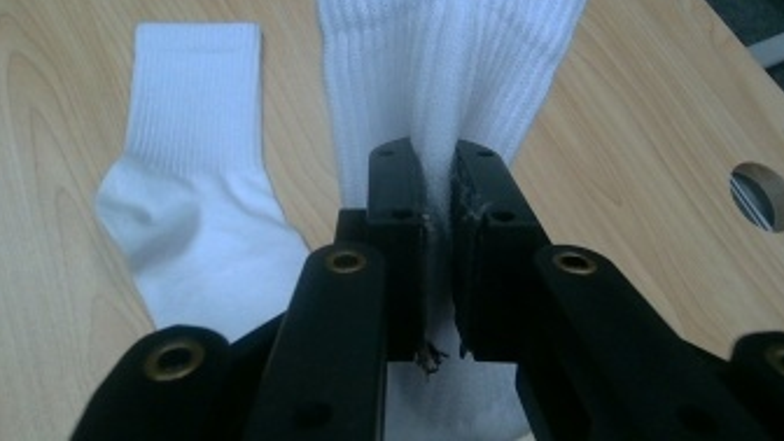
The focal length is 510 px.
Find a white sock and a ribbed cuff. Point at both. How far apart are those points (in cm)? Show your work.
White sock: pixel (206, 239), depth: about 25.5 cm
Ribbed cuff: pixel (192, 131), depth: about 27.8 cm
Difference in the image plane: about 5.7 cm
Depth difference = 27.8 - 25.5 = 2.3 cm
Total distance = sqrt(difference in the image plane^2 + depth difference^2) = sqrt(5.7^2 + 2.3^2) = 6.1 cm
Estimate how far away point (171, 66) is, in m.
0.292
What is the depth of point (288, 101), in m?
0.302
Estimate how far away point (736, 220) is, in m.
0.329
